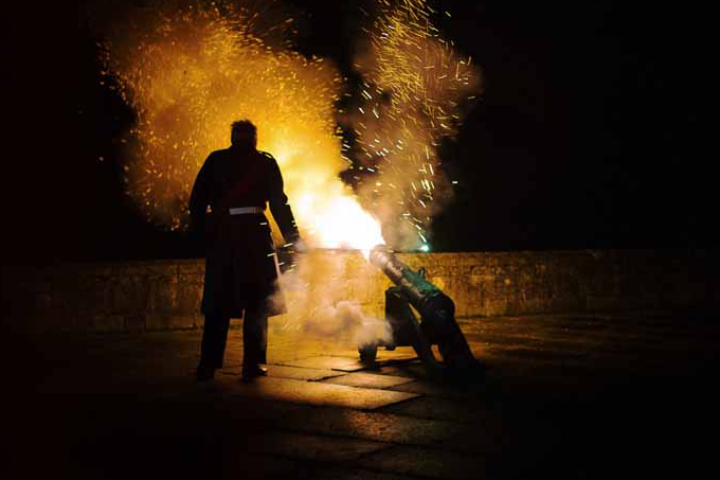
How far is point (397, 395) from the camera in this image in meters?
5.92

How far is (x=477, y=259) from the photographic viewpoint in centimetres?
1236

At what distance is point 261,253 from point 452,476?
11.4 ft

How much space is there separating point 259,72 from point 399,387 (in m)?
7.03

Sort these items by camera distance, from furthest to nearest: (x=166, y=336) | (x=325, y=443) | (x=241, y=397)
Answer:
1. (x=166, y=336)
2. (x=241, y=397)
3. (x=325, y=443)

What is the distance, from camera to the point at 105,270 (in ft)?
32.3

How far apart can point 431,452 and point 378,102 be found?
14411mm

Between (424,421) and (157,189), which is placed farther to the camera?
(157,189)

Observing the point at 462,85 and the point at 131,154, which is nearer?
the point at 131,154

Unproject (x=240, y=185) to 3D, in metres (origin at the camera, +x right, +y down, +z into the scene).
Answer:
(-1.01, -0.46, 6.88)

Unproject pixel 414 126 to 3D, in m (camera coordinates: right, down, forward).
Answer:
(1.17, -2.43, 17.32)

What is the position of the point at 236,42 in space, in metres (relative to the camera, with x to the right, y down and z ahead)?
(-1.78, -2.85, 11.76)

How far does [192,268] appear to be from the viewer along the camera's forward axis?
10.3 m

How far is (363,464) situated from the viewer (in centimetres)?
407

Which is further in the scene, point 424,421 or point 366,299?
point 366,299

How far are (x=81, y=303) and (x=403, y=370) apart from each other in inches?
178

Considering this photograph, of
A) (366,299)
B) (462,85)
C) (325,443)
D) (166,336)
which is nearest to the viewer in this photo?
(325,443)

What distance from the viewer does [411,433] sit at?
15.4 feet

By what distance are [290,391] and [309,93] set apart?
24.5 feet

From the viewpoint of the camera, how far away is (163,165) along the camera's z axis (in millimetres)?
12753

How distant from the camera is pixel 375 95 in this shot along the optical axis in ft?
58.5

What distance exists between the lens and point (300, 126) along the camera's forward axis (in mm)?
12433

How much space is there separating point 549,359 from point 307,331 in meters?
3.19
